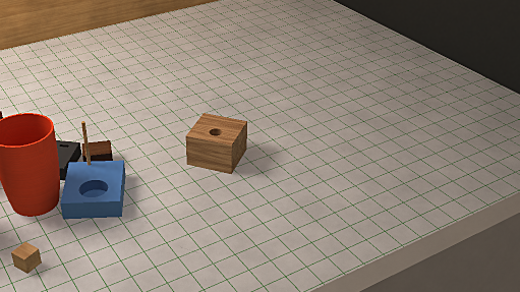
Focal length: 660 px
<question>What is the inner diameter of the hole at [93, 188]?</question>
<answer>Roughly 1.5 inches</answer>
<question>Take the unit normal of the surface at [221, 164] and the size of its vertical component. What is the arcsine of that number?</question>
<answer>Roughly 0°</answer>
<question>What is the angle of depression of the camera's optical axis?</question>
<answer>Roughly 34°</answer>
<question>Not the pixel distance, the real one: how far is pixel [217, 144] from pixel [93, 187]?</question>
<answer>Roughly 7.1 inches</answer>
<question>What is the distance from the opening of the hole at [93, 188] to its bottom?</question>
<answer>Roughly 0.6 inches</answer>
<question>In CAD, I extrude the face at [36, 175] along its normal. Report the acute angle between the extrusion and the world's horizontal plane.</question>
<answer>Roughly 3°</answer>
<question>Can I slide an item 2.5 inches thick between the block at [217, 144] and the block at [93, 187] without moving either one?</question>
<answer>Yes</answer>
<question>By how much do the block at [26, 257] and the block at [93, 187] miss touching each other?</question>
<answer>Roughly 2.9 inches</answer>
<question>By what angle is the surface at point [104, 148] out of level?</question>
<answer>Roughly 1°</answer>
